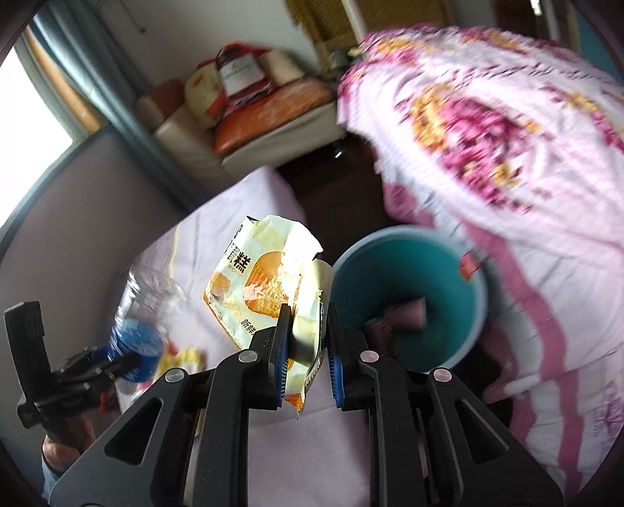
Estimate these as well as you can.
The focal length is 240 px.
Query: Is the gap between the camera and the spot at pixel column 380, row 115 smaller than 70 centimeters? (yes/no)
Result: yes
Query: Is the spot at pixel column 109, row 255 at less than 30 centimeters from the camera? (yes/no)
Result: no
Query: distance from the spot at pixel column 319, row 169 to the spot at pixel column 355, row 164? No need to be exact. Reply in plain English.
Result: The vector from the spot at pixel column 319, row 169 to the spot at pixel column 355, row 164 has a length of 21 centimeters.
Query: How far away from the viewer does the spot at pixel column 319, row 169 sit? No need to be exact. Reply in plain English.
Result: The distance from the camera to the spot at pixel column 319, row 169 is 131 centimeters.
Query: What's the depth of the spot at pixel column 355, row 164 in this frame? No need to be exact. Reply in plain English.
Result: The range from the camera to the spot at pixel column 355, row 164 is 122 centimeters.
